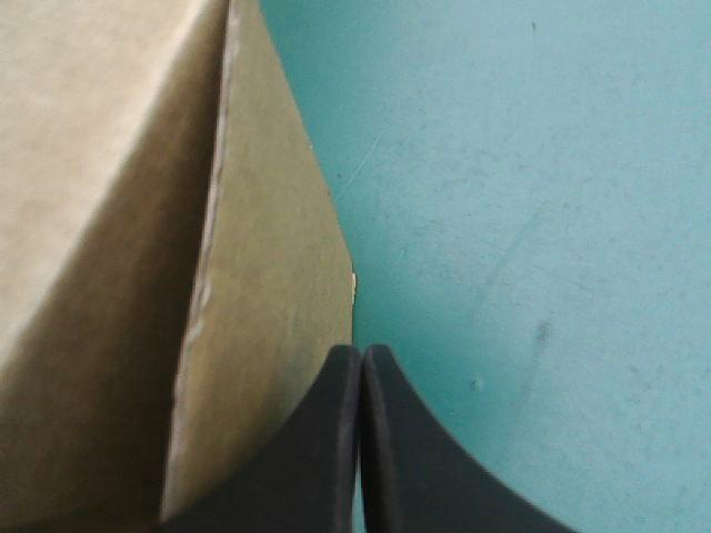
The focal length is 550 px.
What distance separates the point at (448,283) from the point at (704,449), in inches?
5.0 in

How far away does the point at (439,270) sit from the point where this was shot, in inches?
10.3 in

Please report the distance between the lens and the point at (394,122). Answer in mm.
273 mm

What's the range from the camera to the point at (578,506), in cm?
23.7 cm

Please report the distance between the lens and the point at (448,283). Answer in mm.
259 mm

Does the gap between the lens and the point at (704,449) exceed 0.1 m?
yep

